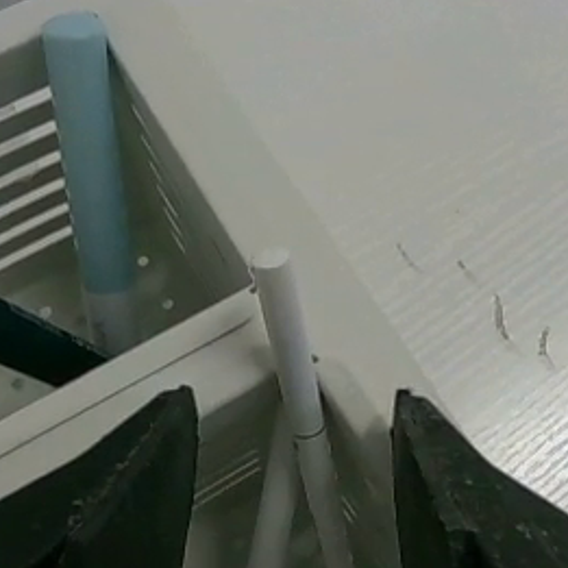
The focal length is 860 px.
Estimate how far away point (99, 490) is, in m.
0.098
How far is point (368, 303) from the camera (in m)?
0.165
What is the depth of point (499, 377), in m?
0.293
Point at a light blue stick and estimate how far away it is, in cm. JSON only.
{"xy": [75, 35], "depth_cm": 17.6}
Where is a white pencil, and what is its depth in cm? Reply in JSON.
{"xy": [277, 290], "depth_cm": 14.1}
